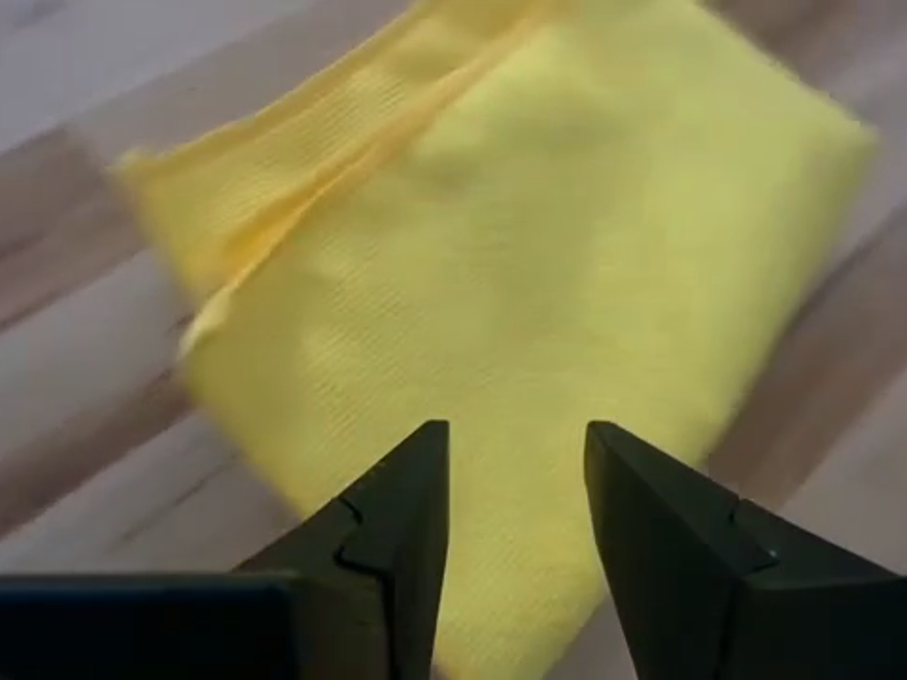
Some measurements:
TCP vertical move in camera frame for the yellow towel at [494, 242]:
up
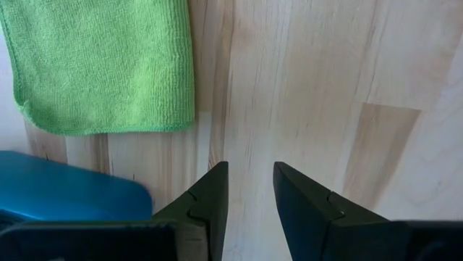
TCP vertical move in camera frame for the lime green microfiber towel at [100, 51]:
up
